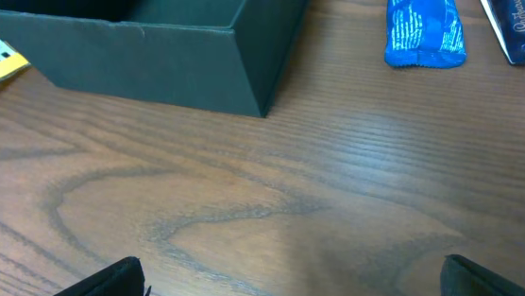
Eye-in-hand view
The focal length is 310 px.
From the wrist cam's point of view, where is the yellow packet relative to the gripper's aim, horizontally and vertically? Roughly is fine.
left 27 cm and up 4 cm
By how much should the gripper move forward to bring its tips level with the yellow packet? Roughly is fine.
24 cm
